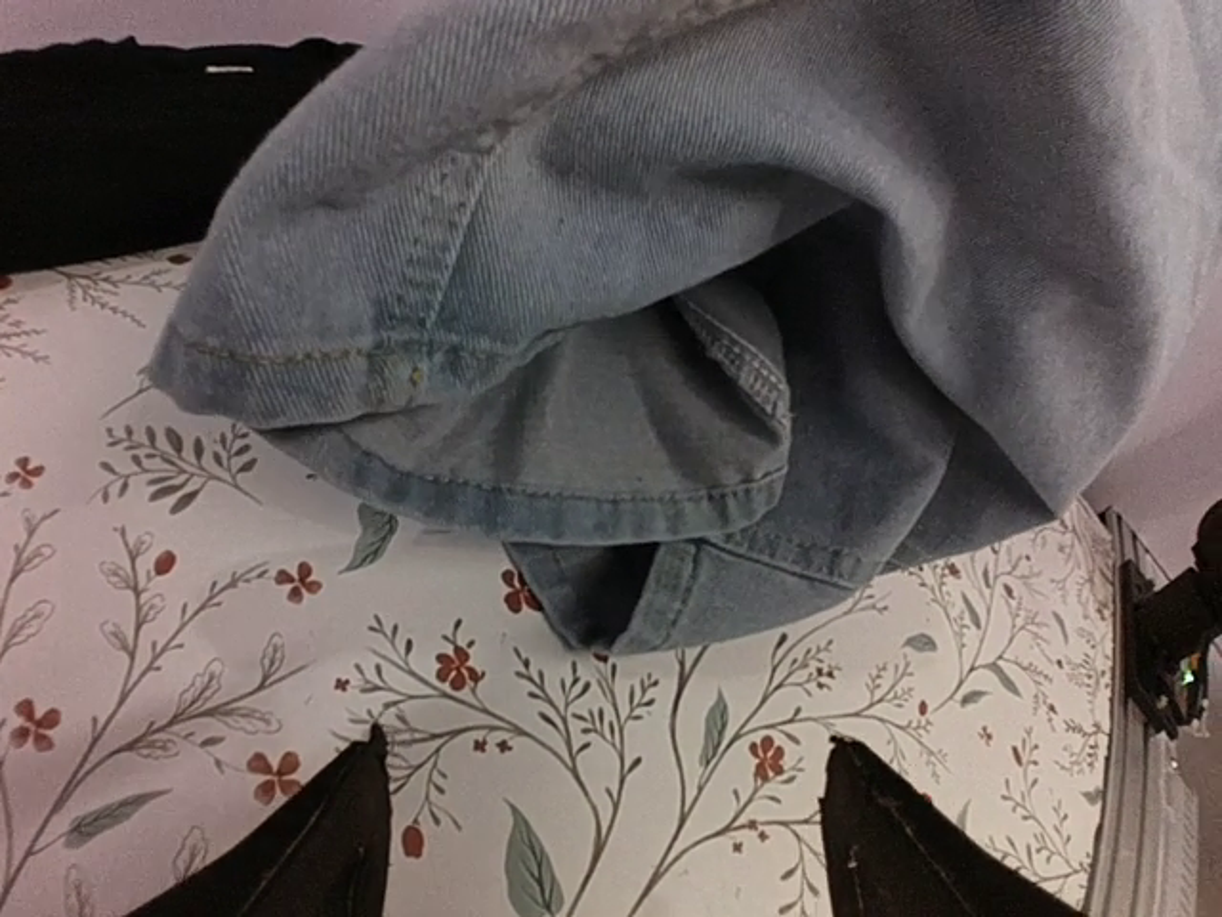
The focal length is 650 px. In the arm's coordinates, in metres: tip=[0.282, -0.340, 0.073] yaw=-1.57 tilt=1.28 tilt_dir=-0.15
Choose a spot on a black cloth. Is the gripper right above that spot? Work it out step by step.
Black cloth: at (125, 134)
Where the gripper would land: (482, 846)
Gap right in the picture ~ -0.228 m
Gap up in the picture ~ 0.234 m
Picture right, in the arm's axes = (cos(yaw), sin(yaw)) = (cos(-1.57), sin(-1.57)) = (0.001, -1.000)
Picture up, in the arm's axes = (-sin(yaw), cos(yaw)) = (1.000, 0.001)
Move = gap right * picture right + gap up * picture up = -0.228 * (0.001, -1.000) + 0.234 * (1.000, 0.001) = (0.234, 0.228) m
New position = tip + move = (0.282, -0.340) + (0.234, 0.228) = (0.516, -0.112) m
Distance to move = sqrt(0.234**2 + 0.228**2) = 0.327 m
Lined up (within 0.02 m)? 0.327 >= 0.02, so no
